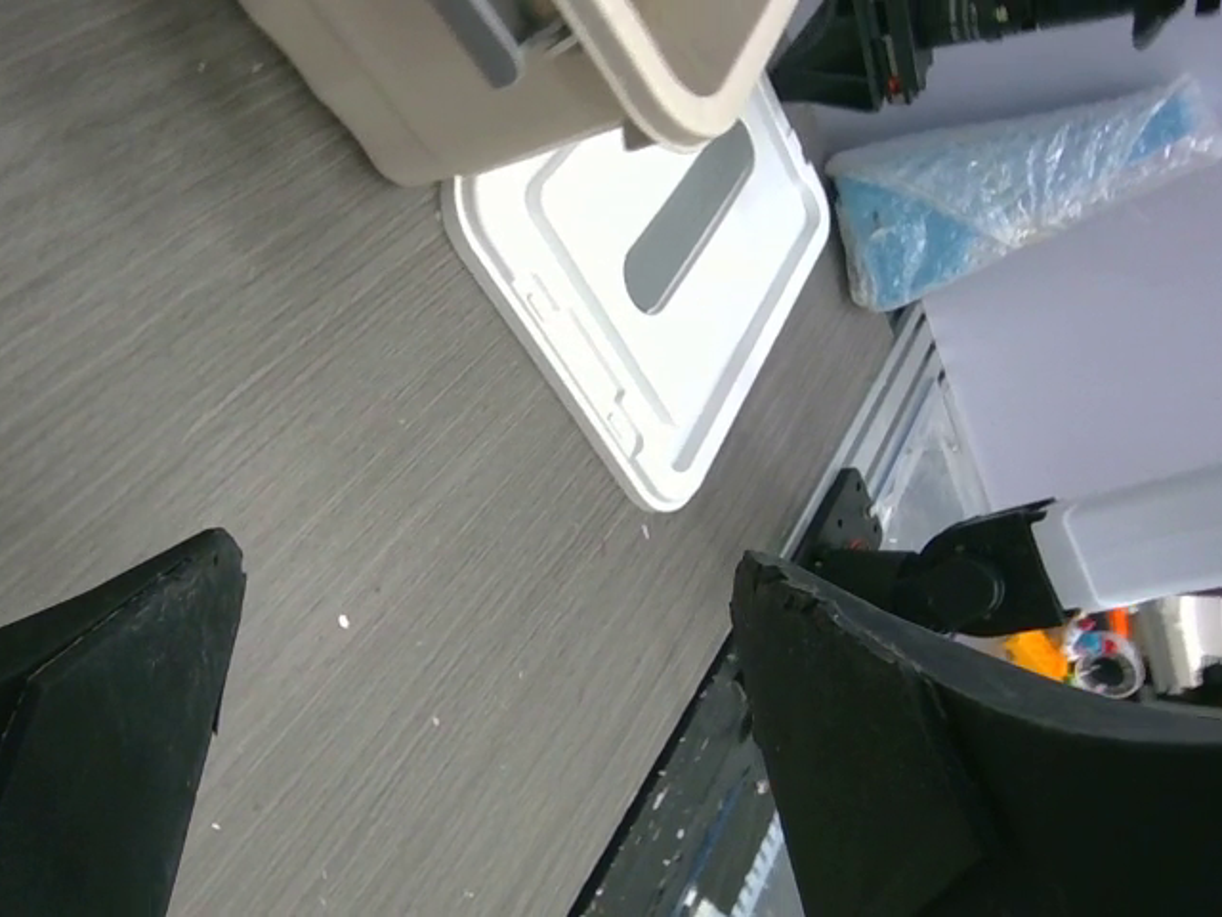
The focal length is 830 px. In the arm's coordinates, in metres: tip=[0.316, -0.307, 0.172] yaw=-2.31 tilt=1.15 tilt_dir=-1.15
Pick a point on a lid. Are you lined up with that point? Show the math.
Lid: pixel (640, 253)
Spot straight below the gripper: (161, 562)
Gap right in the image ≈ 0.233 m
Gap up in the image ≈ 0.161 m
Image right, in the arm's axes = (cos(yaw), sin(yaw)) = (cos(-2.31), sin(-2.31)) = (-0.674, -0.739)
Image up, in the arm's axes = (-sin(yaw), cos(yaw)) = (0.739, -0.674)
Move = gap right × image right + gap up × image up = 0.233 × (-0.674, -0.739) + 0.161 × (0.739, -0.674) = (-0.038, -0.281) m
New position = tip + move = (0.316, -0.307) + (-0.038, -0.281) = (0.278, -0.588) m
Distance to move = √((-0.038)² + (-0.281)²) = 0.284 m
Lined up (within 0.02 m)? 0.284 ≥ 0.02, so no
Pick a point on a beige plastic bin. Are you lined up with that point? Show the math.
Beige plastic bin: pixel (661, 65)
Spot straight below the gripper: (161, 562)
Gap right in the image ≈ 0.081 m
Gap up in the image ≈ 0.140 m
Image right, in the arm's axes = (cos(yaw), sin(yaw)) = (cos(-2.31), sin(-2.31)) = (-0.674, -0.739)
Image up, in the arm's axes = (-sin(yaw), cos(yaw)) = (0.739, -0.674)
Move = gap right × image right + gap up × image up = 0.081 × (-0.674, -0.739) + 0.140 × (0.739, -0.674) = (0.049, -0.154) m
New position = tip + move = (0.316, -0.307) + (0.049, -0.154) = (0.365, -0.461) m
Distance to move = √(0.049² + (-0.154)²) = 0.162 m
Lined up (within 0.02 m)? 0.162 ≥ 0.02, so no
